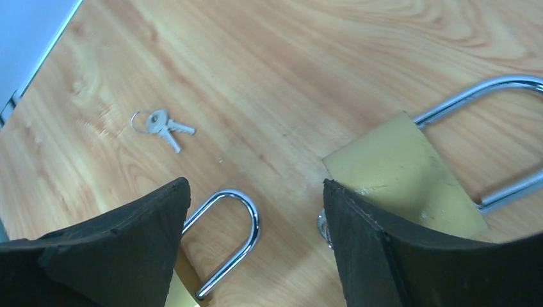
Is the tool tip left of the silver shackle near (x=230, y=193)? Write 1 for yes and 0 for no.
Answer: 0
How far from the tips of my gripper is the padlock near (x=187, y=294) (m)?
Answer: 0.091 metres
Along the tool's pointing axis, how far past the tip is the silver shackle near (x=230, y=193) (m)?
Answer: 0.015 metres
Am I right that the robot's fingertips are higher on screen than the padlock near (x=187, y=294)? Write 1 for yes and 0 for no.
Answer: 1
